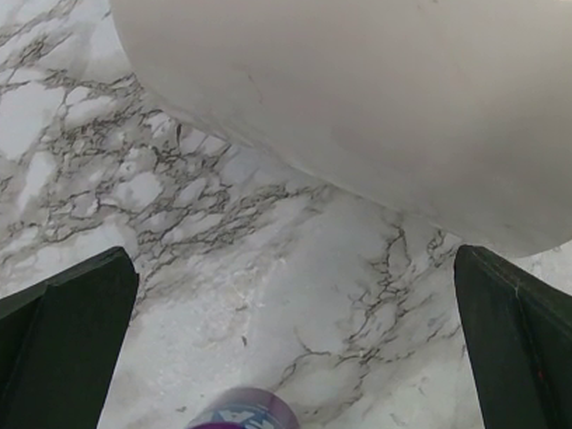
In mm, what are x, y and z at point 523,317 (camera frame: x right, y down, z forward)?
(43, 19, 98)

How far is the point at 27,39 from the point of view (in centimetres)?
38.5

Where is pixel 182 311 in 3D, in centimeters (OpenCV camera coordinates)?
(-6.4, 6.1, 35.1)

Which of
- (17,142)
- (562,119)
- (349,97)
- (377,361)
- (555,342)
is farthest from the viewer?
(17,142)

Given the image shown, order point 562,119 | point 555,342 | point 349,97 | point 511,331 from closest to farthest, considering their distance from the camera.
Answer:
point 555,342
point 511,331
point 562,119
point 349,97

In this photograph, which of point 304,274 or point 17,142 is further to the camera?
point 17,142

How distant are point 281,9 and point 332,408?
0.841 feet

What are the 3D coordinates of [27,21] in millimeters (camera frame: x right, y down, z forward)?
(-180, -135, 387)

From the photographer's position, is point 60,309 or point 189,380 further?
point 189,380

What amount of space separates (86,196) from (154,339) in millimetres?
103

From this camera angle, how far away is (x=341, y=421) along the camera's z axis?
33.5 centimetres

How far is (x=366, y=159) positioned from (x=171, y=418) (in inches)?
9.16

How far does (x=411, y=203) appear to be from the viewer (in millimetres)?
206

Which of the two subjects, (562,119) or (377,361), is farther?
(377,361)

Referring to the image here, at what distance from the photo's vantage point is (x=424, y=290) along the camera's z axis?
0.341m

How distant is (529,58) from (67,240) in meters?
0.311

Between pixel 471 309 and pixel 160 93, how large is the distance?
0.143 metres

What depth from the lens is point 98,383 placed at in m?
0.131

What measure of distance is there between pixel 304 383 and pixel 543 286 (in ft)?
0.824

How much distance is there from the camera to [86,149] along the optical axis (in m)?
0.370

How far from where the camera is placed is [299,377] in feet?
1.115

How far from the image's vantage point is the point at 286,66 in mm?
164

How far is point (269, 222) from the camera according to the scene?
1.163ft
